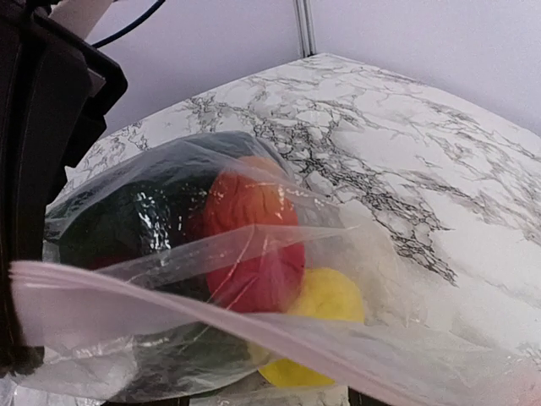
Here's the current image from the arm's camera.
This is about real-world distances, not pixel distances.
Input: Report the point-to-point distance between the spot at (379, 16) and the spot at (307, 387). Tell me briefly.
Output: Estimated: 613 millimeters.
Input: Report the point-to-point distance between the spot at (301, 23) and the spot at (453, 142). Tell me briefly.
Output: Estimated: 543 millimeters.
Input: Report the point-to-point distance between the spot at (506, 282) and the spot at (449, 223). Tell me briefly.
Output: Estimated: 76 millimeters.
